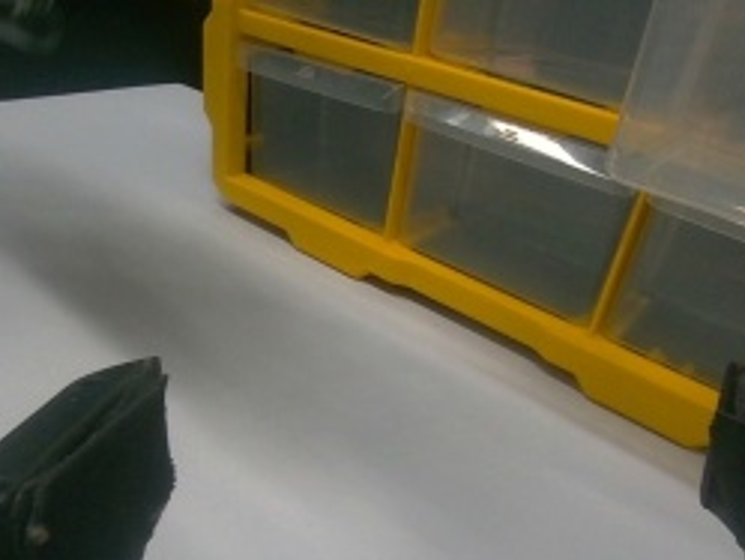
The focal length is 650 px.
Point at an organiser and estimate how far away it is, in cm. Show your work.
Location: (519, 214)
Endpoints: (478, 278), (529, 127)
Span in pixels = √((529 - 478)² + (278 - 127)²) = 159 px
Actual span ≈ 7.9 cm
Depth = focal length · actual span / span in pixels = 650 · 7.9 / 159 = 32.3 cm
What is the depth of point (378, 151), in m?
0.342
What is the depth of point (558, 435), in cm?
27.8
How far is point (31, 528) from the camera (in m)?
0.064
